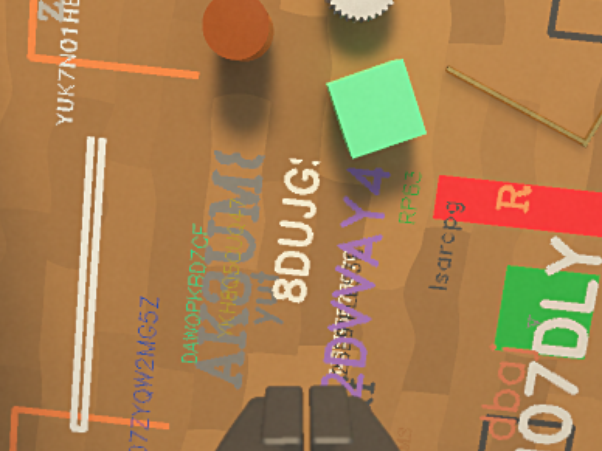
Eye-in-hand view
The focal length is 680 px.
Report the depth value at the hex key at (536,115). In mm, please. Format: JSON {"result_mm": 321}
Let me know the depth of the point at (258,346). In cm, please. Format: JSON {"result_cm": 35.1}
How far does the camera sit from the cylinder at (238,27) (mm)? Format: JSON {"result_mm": 275}
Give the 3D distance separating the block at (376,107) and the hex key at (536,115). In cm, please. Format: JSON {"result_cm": 8.5}
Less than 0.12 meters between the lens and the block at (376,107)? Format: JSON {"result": false}
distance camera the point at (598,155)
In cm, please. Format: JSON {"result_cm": 32.9}
